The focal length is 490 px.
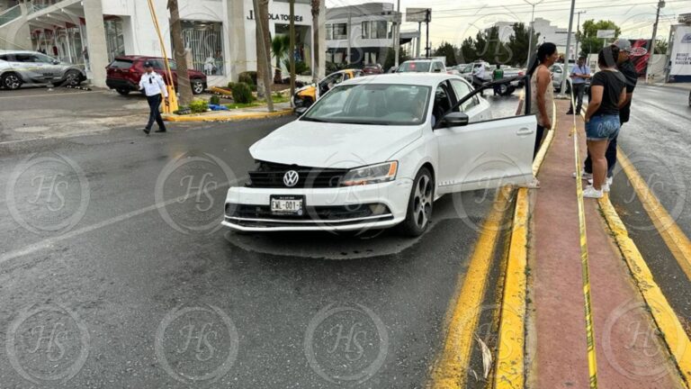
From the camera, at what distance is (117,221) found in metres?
5.49

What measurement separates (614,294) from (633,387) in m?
1.12

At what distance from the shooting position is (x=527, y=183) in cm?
641

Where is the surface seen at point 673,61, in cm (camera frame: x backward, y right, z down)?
(-4359, 2905, -1175)

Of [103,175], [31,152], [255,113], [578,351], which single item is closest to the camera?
[578,351]

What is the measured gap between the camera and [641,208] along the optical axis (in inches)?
235

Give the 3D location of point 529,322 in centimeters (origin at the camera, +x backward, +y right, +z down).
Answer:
(-332, 124, 86)

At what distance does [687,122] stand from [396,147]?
14.1 m

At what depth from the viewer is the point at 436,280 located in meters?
4.06

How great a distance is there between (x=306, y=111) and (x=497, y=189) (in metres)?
2.95

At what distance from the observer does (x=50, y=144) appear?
10789 mm

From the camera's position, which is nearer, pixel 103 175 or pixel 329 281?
pixel 329 281

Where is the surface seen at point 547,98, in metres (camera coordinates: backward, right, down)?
(-6.73, 2.76, -1.31)

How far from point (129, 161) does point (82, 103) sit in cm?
1247

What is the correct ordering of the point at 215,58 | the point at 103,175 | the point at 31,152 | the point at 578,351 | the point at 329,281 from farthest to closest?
the point at 215,58
the point at 31,152
the point at 103,175
the point at 329,281
the point at 578,351

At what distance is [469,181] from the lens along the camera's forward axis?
5.58 meters

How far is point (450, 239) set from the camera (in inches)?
196

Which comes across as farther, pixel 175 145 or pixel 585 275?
pixel 175 145

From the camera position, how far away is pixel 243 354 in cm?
304

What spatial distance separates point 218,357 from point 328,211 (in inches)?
66.1

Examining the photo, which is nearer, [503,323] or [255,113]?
[503,323]

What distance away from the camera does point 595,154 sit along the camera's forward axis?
19.5 ft

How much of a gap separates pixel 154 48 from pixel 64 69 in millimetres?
4487
